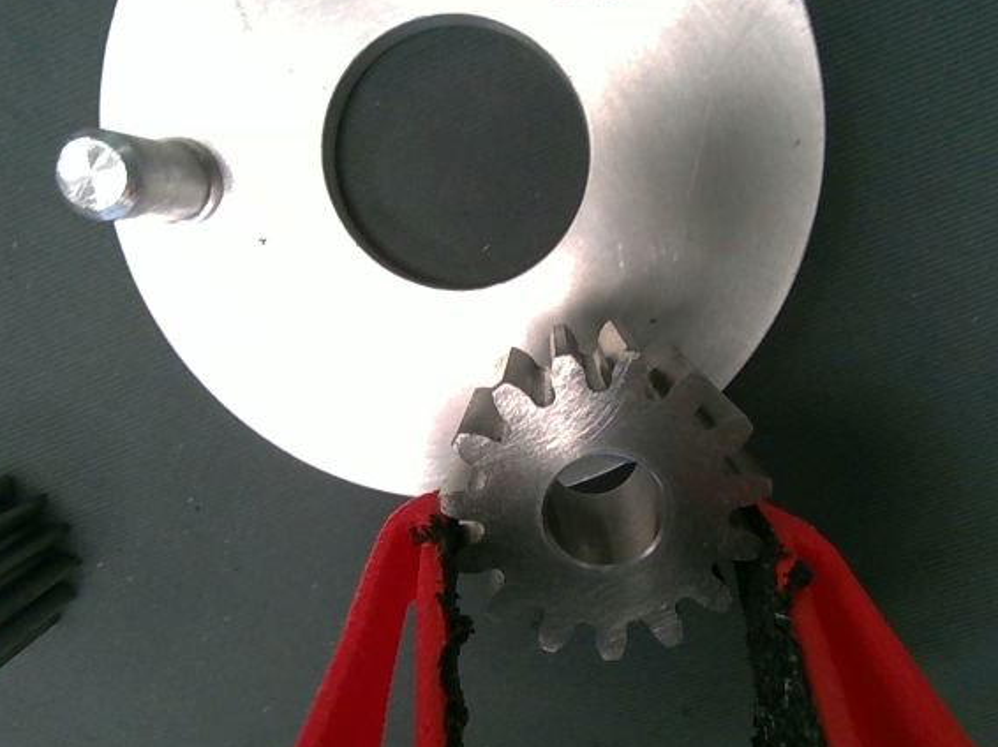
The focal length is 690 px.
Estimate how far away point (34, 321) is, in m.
0.141
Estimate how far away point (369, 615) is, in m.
0.073
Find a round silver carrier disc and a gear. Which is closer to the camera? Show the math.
Round silver carrier disc: pixel (353, 363), depth ~ 13.4 cm
Gear: pixel (573, 504), depth ~ 9.9 cm
Depths: 9.9 < 13.4
Answer: gear
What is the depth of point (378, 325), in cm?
13.2
